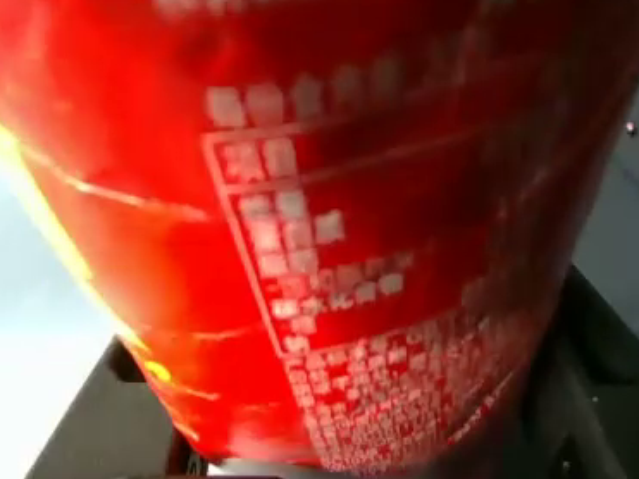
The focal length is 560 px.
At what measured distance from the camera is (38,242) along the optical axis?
269 mm

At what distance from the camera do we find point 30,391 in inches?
8.67

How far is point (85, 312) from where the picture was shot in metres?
0.239

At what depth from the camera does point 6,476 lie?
20.0 cm

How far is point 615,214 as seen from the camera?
0.215 m

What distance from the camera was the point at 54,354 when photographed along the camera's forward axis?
0.229 metres

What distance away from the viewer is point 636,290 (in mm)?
196

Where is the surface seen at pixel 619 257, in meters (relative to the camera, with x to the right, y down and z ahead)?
(0.111, 0.007, 0.206)

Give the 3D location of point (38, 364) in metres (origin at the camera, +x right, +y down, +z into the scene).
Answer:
(-0.113, 0.050, 0.227)

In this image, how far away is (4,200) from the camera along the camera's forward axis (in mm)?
293

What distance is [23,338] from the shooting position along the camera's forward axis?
237 millimetres
